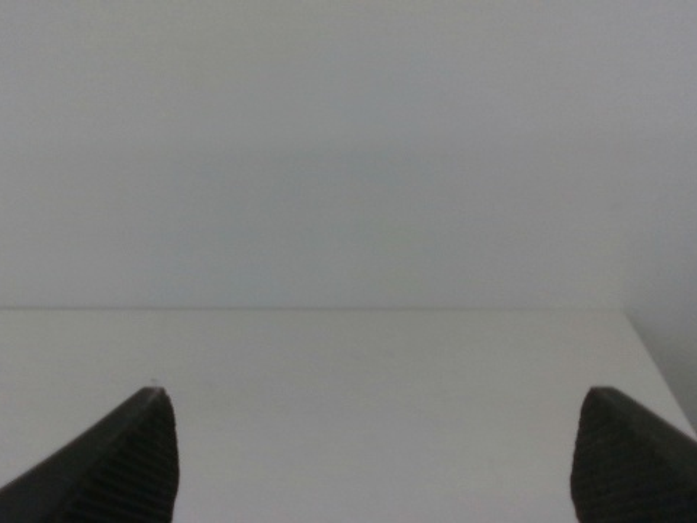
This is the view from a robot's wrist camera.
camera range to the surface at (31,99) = 24.0in.
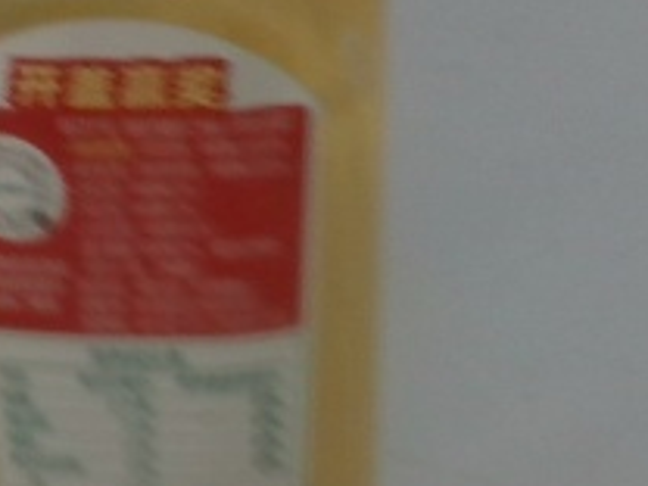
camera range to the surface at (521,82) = 17.7in.
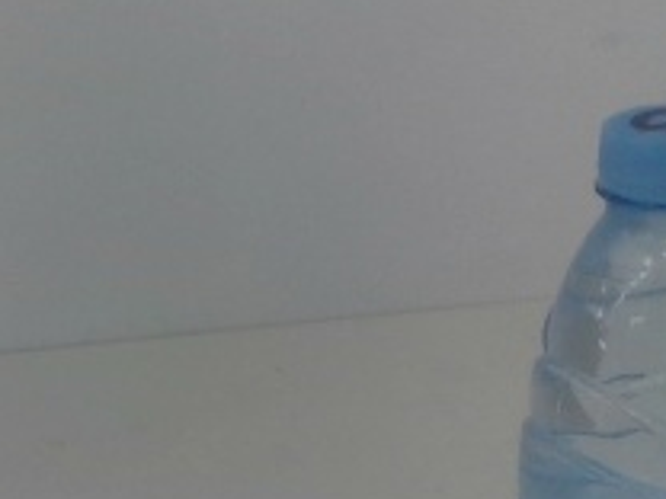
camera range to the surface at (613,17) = 24.6in.
